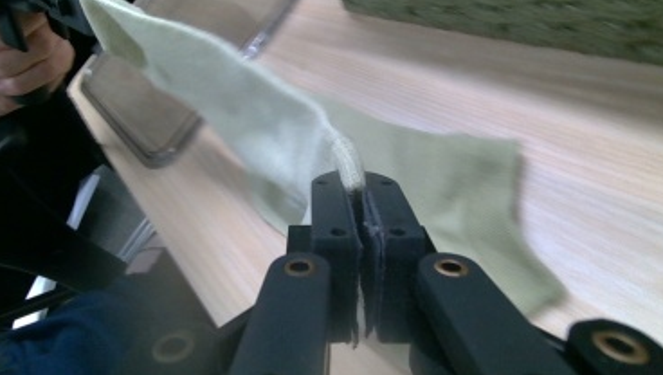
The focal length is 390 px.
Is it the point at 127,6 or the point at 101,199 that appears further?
the point at 101,199

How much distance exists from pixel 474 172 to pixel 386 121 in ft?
0.184

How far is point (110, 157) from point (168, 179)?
0.104 meters

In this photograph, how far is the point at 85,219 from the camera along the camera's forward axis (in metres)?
1.480

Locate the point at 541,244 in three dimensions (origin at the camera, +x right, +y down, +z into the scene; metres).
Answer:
(0.075, 0.020, 0.143)

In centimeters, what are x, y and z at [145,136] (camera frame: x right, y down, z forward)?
(-16.2, -4.5, 33.1)

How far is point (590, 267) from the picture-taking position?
13.3 cm

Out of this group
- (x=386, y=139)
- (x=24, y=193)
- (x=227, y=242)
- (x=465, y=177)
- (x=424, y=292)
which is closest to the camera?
(x=424, y=292)

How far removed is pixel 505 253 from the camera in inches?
5.84

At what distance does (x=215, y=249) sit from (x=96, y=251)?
409mm

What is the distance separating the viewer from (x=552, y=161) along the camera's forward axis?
15.3 cm

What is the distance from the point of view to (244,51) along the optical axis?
30.4 centimetres

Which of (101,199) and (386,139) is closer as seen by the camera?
(386,139)

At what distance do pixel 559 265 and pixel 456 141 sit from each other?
0.066m

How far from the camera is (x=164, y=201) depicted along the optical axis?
0.276 m

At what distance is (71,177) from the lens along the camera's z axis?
1.342 meters

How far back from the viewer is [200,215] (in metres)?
0.250

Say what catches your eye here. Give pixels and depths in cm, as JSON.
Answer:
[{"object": "ribbed cuff", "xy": [345, 163], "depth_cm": 11.3}]
